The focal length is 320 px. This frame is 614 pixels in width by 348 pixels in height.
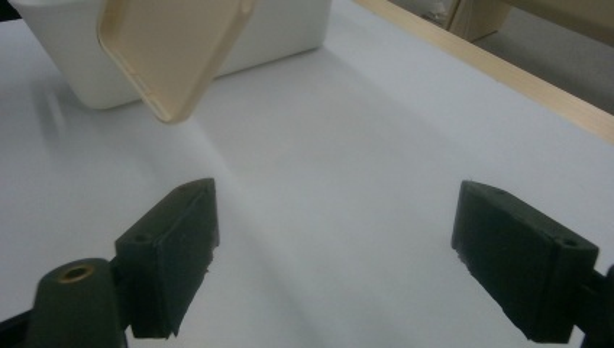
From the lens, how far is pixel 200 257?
0.276ft

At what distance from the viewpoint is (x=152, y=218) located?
0.242 feet

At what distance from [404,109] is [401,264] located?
6.29 inches

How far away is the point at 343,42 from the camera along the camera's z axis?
1.239 ft

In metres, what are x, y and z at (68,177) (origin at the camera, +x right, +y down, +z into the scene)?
(-0.178, 0.003, 0.234)

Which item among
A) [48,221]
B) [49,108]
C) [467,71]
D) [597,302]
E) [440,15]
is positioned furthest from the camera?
[440,15]

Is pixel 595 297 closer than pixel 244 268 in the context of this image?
Yes

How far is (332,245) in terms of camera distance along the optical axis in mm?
209

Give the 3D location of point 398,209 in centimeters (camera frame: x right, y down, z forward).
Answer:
(6.7, 2.6, 22.9)

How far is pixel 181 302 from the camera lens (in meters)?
0.074

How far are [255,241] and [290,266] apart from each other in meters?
0.029

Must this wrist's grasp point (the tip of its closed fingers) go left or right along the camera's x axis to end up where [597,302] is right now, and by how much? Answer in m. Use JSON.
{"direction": "right", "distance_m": 0.049}

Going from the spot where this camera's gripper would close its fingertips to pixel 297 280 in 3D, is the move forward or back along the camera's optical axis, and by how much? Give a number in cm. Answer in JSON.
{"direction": "forward", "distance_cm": 8.1}

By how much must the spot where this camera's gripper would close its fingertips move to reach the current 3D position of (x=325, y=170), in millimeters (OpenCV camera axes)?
(6, -9, 137)

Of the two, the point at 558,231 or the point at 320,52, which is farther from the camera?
the point at 320,52

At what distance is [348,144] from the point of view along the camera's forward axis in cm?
27.0

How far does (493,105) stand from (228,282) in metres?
0.292

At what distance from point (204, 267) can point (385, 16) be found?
48.5 cm

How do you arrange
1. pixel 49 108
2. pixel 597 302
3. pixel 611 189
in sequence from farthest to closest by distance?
pixel 49 108 → pixel 611 189 → pixel 597 302

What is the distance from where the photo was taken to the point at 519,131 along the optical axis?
0.935 ft

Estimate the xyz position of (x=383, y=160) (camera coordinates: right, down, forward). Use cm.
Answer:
(6.3, -1.1, 26.0)

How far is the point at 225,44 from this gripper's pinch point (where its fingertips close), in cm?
10.0

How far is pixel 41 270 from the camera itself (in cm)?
18.9

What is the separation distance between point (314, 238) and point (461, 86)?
237mm

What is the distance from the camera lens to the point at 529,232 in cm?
7.1

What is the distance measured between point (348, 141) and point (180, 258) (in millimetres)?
215

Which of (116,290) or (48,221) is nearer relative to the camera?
(116,290)
